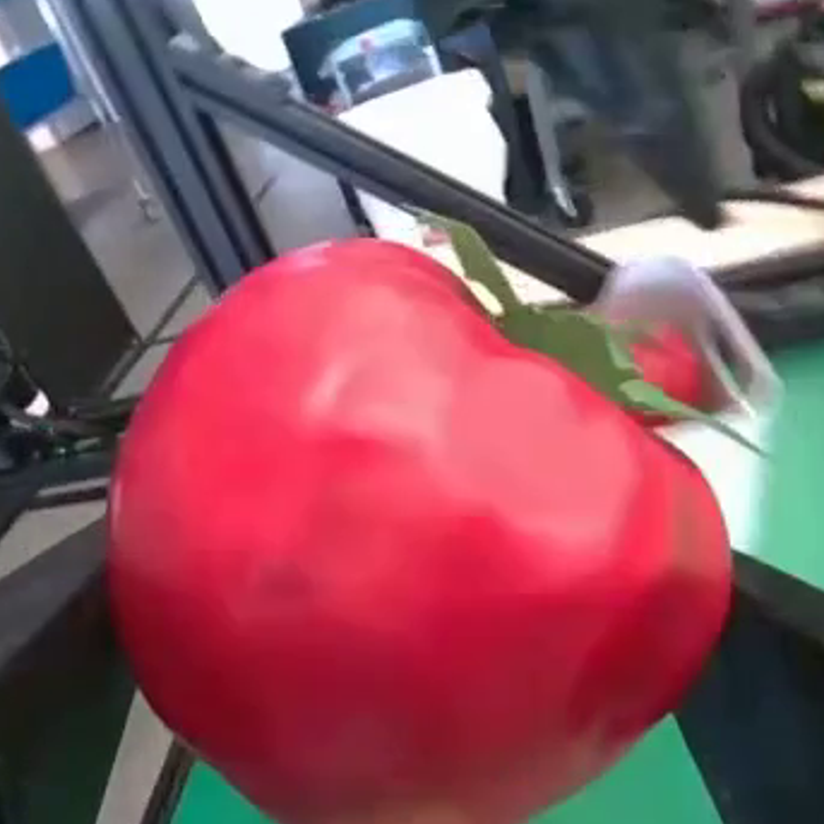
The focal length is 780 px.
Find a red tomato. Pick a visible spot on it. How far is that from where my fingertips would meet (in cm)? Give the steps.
Where the fingertips would meet: pixel (416, 550), depth ≈ 10.9 cm
Red tomato: pixel (409, 544), depth ≈ 7.0 cm
Ahead = object depth - fingertip depth = 7.0 - 10.9 = -3.9 cm
Right of the fingertips ≈ -0.4 cm
Down from the fingertips ≈ -0.7 cm
Distance = √(ahead² + right² + down²) = √((-3.9)² + (-0.4)² + (-0.7)²) = 4.0 cm
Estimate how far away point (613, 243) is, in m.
0.54
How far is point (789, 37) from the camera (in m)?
1.65
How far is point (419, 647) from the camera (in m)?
0.07
